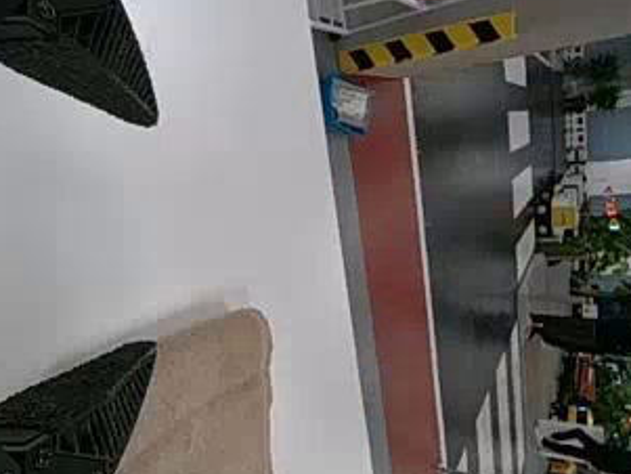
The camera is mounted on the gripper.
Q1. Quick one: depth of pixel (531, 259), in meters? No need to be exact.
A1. 7.29 meters or so.

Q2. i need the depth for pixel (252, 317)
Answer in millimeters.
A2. 386 millimeters, roughly.

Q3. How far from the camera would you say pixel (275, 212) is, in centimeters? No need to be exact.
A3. 46 centimeters.

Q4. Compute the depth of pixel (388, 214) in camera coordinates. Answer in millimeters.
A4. About 2654 millimeters from the camera.

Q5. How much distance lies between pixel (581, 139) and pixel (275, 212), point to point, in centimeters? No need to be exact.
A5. That's roughly 1257 centimeters.

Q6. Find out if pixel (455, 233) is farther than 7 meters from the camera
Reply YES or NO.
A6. NO

